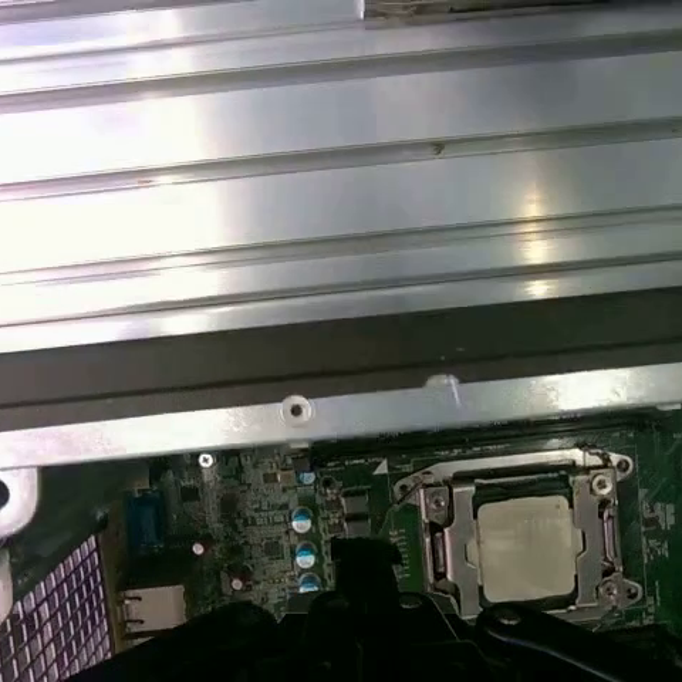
Side to side, the width of the cpu is about 4.5 cm.
The estimated depth of the cpu from the camera is 23.5 cm.
